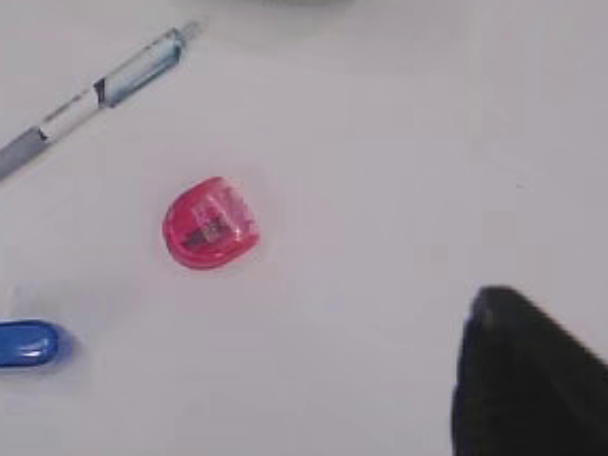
The red pencil sharpener at (214,226) has a depth from the camera of 18.9 inches.
The range from the camera to the point at (438,13) is 20.8 inches.
The camera is separated from the point at (534,241) by 19.9 inches.
